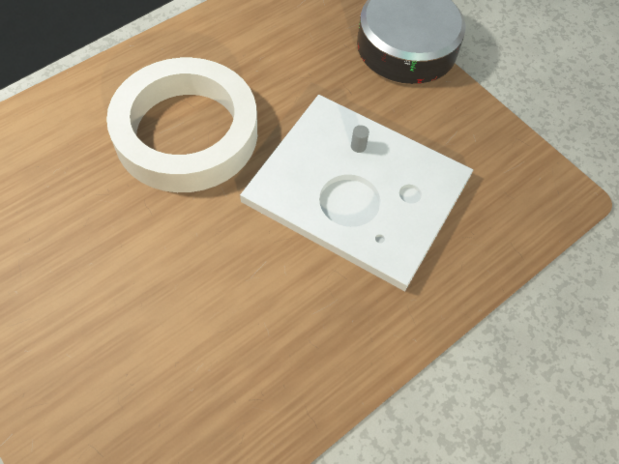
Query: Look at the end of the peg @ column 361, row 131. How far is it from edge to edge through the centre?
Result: 12 mm.
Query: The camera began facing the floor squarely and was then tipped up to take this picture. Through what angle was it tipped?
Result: 29°.
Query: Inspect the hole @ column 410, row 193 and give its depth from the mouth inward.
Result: 4 mm.
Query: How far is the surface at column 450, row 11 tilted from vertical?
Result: 89°.
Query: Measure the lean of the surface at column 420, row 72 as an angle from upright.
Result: 0°.
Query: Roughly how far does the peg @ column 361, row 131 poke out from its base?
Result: 18 mm.
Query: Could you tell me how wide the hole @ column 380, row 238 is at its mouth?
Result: 7 mm.
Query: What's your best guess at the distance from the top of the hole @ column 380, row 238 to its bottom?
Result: 3 mm.
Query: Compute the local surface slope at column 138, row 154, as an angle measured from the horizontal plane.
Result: 0°.
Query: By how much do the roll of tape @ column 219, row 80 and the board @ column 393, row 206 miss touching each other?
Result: 15 mm.
